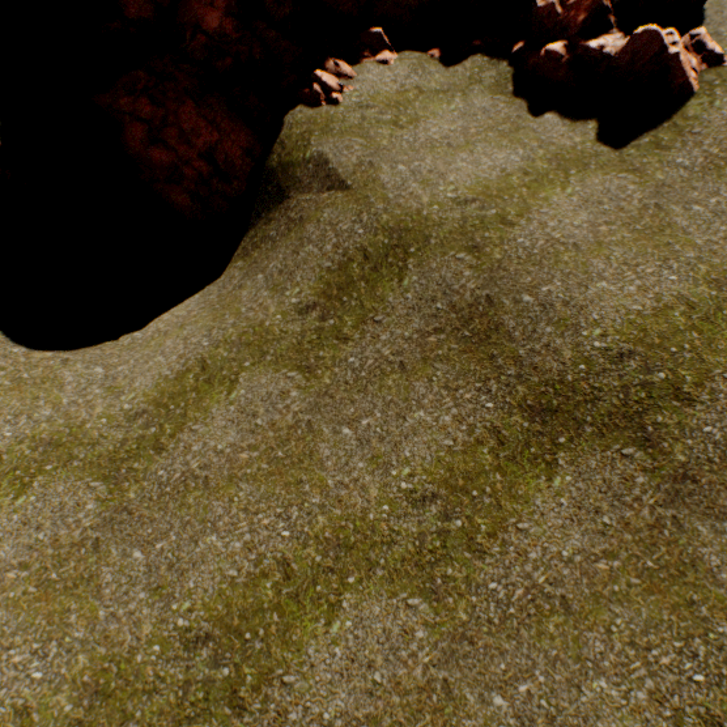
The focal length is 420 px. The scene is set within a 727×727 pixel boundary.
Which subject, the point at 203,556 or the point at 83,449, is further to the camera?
the point at 83,449

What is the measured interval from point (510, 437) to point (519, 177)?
429cm

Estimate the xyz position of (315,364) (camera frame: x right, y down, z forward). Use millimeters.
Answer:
(-685, -7, 6123)

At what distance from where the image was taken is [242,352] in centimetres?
642

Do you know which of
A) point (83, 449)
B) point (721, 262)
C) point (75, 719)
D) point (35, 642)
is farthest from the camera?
point (83, 449)

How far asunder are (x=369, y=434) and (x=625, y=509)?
310cm

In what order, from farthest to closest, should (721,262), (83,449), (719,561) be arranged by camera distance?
1. (83,449)
2. (721,262)
3. (719,561)

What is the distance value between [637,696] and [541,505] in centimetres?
185

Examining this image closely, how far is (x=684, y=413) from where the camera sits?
4.73 meters

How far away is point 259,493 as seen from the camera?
5.46 metres

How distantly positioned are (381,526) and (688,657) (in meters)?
3.27

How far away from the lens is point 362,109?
791cm

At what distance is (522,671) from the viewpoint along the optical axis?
14.1 feet

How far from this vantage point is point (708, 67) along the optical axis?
6.82 meters

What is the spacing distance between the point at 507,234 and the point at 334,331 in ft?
9.65

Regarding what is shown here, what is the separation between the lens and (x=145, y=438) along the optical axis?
20.3ft

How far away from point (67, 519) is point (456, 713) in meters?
5.20

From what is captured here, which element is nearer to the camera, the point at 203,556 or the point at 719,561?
the point at 719,561

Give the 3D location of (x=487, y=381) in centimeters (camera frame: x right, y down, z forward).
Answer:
(164, 22, 548)

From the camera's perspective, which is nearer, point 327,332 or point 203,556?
point 203,556

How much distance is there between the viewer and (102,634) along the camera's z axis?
16.5ft

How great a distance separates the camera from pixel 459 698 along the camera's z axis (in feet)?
14.1

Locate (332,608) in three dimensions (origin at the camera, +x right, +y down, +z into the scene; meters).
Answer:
(-0.34, 2.74, 4.81)
